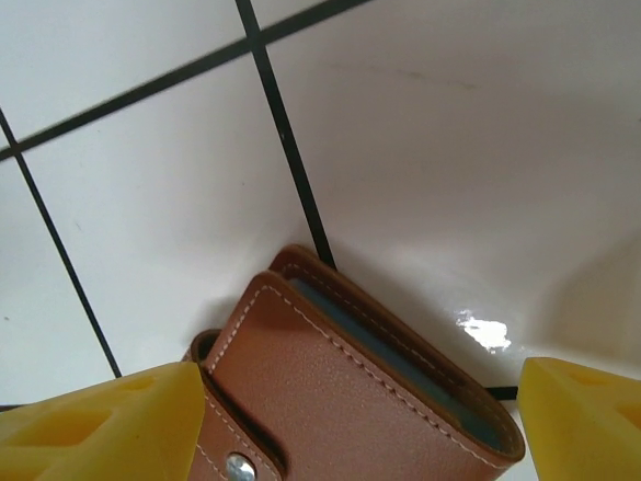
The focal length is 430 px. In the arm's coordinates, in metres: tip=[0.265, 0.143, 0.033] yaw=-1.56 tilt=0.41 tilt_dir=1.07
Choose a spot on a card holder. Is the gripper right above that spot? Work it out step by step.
Card holder: pixel (324, 390)
Going straight down, the gripper lands at: (368, 367)
Offset right in the picture ≈ -0.011 m
Offset up in the picture ≈ -0.008 m
Picture right, in the arm's axes = (cos(yaw), sin(yaw)) = (cos(-1.56), sin(-1.56)) = (0.011, -1.000)
Picture up, in the arm's axes = (-sin(yaw), cos(yaw)) = (1.000, 0.011)
Move = offset right × picture right + offset up × picture up = -0.011 × (0.011, -1.000) + (-0.008) × (1.000, 0.011) = (-0.008, 0.011) m
Goal = tip + move = (0.265, 0.143) + (-0.008, 0.011) = (0.257, 0.154) m
Distance to move = √((-0.008)² + 0.011²) = 0.014 m
Lined up (within 0.02 m)? 0.014 < 0.02, so yes
